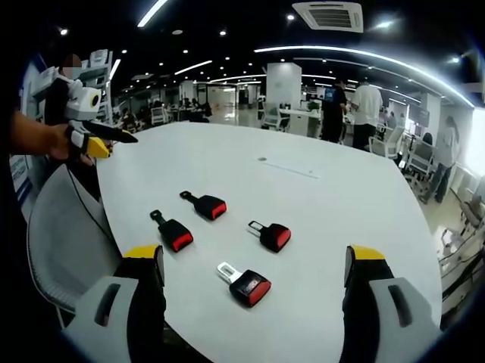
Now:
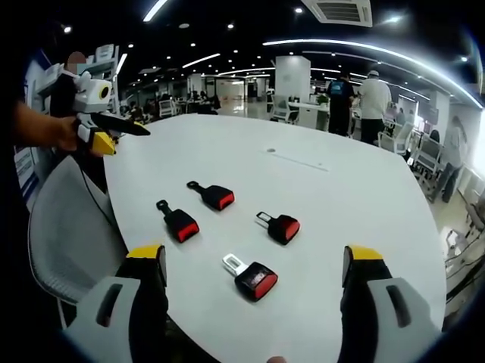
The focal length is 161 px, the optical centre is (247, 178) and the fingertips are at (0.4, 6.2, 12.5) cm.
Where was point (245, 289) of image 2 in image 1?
[240, 296]
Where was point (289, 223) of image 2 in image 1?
[281, 231]
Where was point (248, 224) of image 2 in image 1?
[241, 233]
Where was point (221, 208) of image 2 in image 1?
[214, 217]
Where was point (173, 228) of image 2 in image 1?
[167, 237]
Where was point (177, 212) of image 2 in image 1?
[171, 222]
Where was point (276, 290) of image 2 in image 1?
[270, 296]
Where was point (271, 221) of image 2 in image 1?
[263, 230]
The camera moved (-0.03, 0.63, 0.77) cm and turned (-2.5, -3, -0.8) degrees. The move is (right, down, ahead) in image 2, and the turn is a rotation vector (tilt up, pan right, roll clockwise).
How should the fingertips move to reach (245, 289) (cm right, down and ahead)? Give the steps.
In image 1: (240, 296)
Lens distortion: too large to triangulate
Depth by eye ≈ 18.3 cm
Right of the camera ≈ -0.3 cm
Down from the camera ≈ 15.3 cm
From the fingertips = (right, down, depth) − fingertips = (-0.3, 15.3, 18.3) − (0.4, 6.2, 12.5) = (-0.7, 9.1, 5.8) cm
Between the fingers? no
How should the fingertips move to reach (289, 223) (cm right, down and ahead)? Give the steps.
In image 1: (281, 231)
Lens distortion: small
Without the rotation = (281, 231) rotated by (2.5, 3, 0.8) degrees = (289, 224)
Shift in y = 224 − 223 = 1 px, too small to triangulate
Depth by eye ≈ 28.4 cm
Right of the camera ≈ 7.8 cm
Down from the camera ≈ 8.4 cm
From the fingertips = (right, down, depth) − fingertips = (7.8, 8.4, 28.4) − (0.4, 6.2, 12.5) = (7.4, 2.2, 15.9) cm
Between the fingers? no
